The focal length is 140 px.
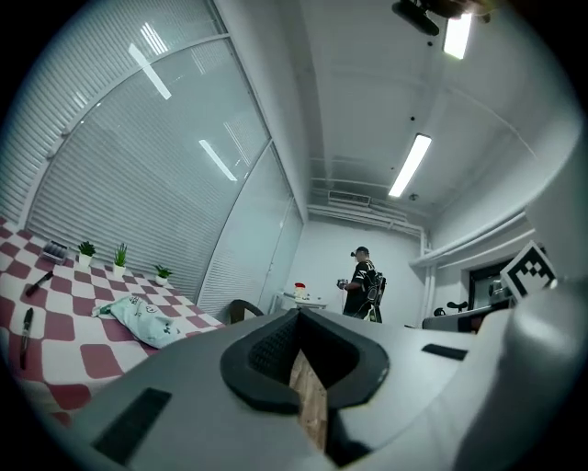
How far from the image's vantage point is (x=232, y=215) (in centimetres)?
106.7

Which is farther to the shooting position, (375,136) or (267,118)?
(375,136)

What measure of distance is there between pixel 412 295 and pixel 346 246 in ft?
6.080

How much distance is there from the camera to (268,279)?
1.952 m

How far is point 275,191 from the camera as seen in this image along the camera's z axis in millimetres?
1666

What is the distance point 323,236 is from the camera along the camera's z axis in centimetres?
315.5

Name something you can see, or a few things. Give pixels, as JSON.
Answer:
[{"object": "pouch", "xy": [138, 317]}, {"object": "pen", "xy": [26, 333]}]

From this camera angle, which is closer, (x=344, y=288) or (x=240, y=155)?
(x=240, y=155)

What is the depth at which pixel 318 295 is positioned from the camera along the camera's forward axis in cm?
265.3

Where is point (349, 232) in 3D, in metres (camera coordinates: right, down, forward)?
(1.254, -0.116, 3.124)

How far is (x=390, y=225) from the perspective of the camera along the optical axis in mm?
2669

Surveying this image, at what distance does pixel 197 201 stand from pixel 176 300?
58.7 cm

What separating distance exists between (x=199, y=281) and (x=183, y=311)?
1.765 ft

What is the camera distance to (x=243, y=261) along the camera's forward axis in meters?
1.305

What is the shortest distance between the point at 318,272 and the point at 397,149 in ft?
8.973

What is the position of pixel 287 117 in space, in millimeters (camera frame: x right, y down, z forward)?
(-114, -1522, 1432)

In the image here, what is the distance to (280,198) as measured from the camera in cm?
185.1

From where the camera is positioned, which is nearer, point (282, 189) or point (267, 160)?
point (267, 160)
